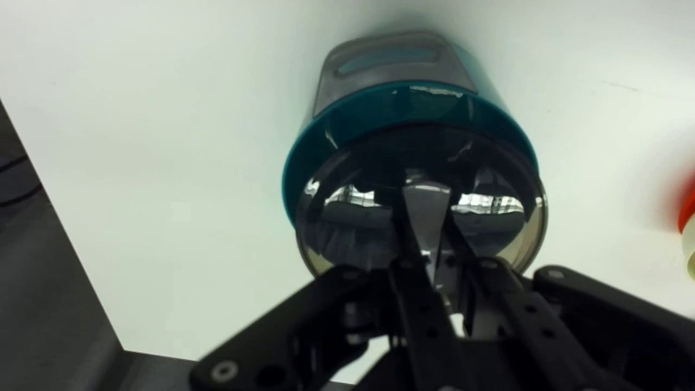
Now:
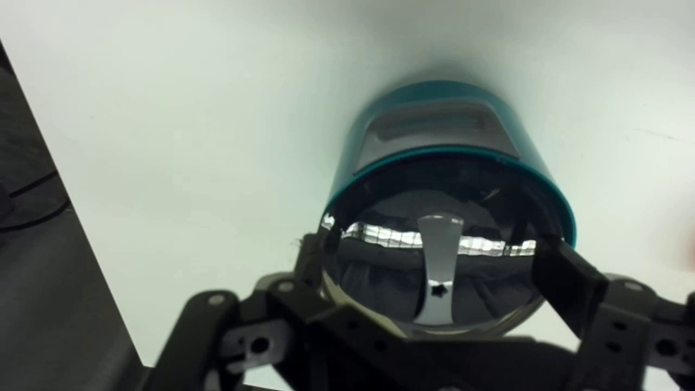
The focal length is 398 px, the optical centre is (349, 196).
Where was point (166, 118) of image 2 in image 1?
[130, 80]
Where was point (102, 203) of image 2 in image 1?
[70, 174]
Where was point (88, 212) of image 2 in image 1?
[56, 184]
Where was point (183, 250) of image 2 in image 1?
[157, 223]
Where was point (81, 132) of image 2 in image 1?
[43, 98]
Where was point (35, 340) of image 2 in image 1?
[17, 335]
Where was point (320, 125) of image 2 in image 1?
[287, 84]
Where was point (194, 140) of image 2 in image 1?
[160, 103]
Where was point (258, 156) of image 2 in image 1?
[226, 119]
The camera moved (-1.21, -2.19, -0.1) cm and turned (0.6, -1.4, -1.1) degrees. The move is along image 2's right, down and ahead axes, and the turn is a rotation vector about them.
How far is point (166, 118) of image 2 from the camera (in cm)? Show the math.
Match in image 1: (130, 80)
Lens distortion: small
With the camera's turn undone = (130, 80) rotated by (-0.6, 1.4, 1.1) degrees = (145, 82)
Shift in y = 82 - 118 = -36 px
Pixels from centre = 82 - 196 = -114 px
Depth = (focal length * move down - pixels from centre * move ahead) / shift = (398 * (-2.19) - (-114) * (-0.1)) / (-36) = (-871.62 - 11.4) / (-36) = -883.02 / (-36) = 24.5 cm
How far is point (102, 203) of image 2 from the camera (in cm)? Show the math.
Match in image 1: (70, 174)
Lens distortion: small
With the camera's turn undone = (70, 174) rotated by (-0.6, 1.4, 1.1) degrees = (85, 173)
Shift in y = 173 - 203 = -30 px
Pixels from centre = 173 - 196 = -23 px
Depth = (focal length * move down - pixels from centre * move ahead) / shift = (398 * (-2.19) - (-23) * (-0.1)) / (-30) = (-871.62 - 2.3) / (-30) = -873.92 / (-30) = 29.1 cm
